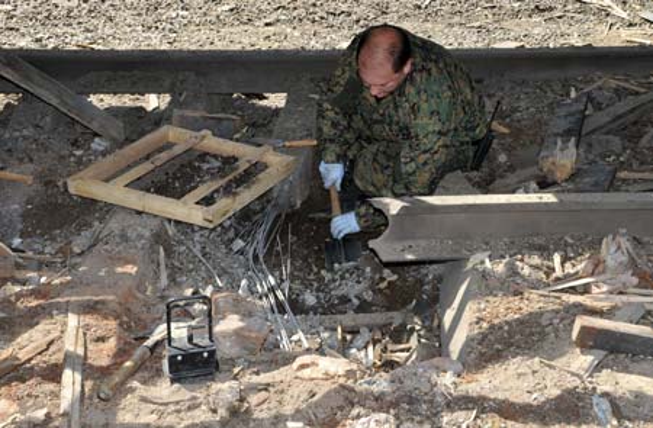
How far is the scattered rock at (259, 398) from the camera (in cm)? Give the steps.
Opposite edges: (248, 403), (269, 393)
True span ~ 12.8 cm
Span in the image = sqrt((269 - 248)**2 + (403 - 393)**2) = 23 px
Focal length ~ 850 px
Distance from the camera = focal length * true span / span in the image = 850 * 12.8 / 23 = 473.0 cm
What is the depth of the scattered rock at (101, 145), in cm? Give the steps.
Opposite edges: (89, 144), (110, 144)
True span ~ 18.2 cm
Span in the image = 110 - 89 = 21 px
Distance from the camera = focal length * true span / span in the image = 850 * 18.2 / 21 = 736.7 cm
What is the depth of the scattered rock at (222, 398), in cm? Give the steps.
Opposite edges: (224, 381), (224, 421)
True span ~ 21.4 cm
Span in the image = 421 - 381 = 40 px
Distance from the camera = focal length * true span / span in the image = 850 * 21.4 / 40 = 454.8 cm
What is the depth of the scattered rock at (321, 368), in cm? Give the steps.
Opposite edges: (291, 367), (358, 367)
True span ~ 38.7 cm
Span in the image = 358 - 291 = 67 px
Distance from the camera = focal length * true span / span in the image = 850 * 38.7 / 67 = 491.0 cm
